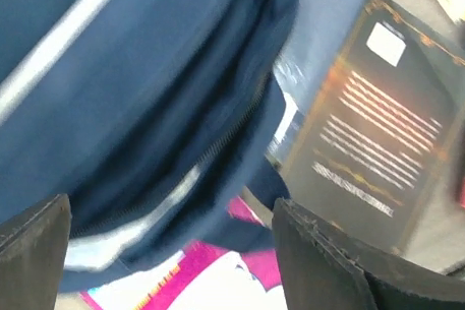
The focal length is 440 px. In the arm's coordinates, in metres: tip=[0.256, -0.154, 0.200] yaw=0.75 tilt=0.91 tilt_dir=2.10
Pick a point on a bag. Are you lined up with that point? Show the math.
Bag: pixel (10, 55)
Going straight down, the gripper lands at: (126, 185)
Error right in the image ≈ -0.058 m
Error up in the image ≈ 0.068 m
Image right, in the arm's axes = (cos(yaw), sin(yaw)) = (cos(0.75), sin(0.75)) = (0.732, 0.682)
Image up, in the arm's axes = (-sin(yaw), cos(yaw)) = (-0.682, 0.732)
Move = error right × image right + error up × image up = -0.058 × (0.732, 0.682) + 0.068 × (-0.682, 0.732) = (-0.089, 0.010) m
Target = tip + move = (0.256, -0.154) + (-0.089, 0.010) = (0.167, -0.144) m
Length of the move = √((-0.089)² + 0.010²) = 0.090 m
Lined up (within 0.02 m)? 0.090 ≥ 0.02, so no
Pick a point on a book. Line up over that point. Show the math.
Book: pixel (388, 116)
Going straight down, the gripper lands at: (126, 185)
Error right in the image ≈ 0.245 m
Error up in the image ≈ 0.049 m
Image right, in the arm's axes = (cos(yaw), sin(yaw)) = (cos(0.75), sin(0.75)) = (0.732, 0.682)
Image up, in the arm's axes = (-sin(yaw), cos(yaw)) = (-0.682, 0.732)
Move = error right × image right + error up × image up = 0.245 × (0.732, 0.682) + 0.049 × (-0.682, 0.732) = (0.146, 0.203) m
Target = tip + move = (0.256, -0.154) + (0.146, 0.203) = (0.402, 0.049) m
Length of the move = √(0.146² + 0.203²) = 0.250 m
Lined up before the move (within 0.02 m)? 0.250 ≥ 0.02, so no
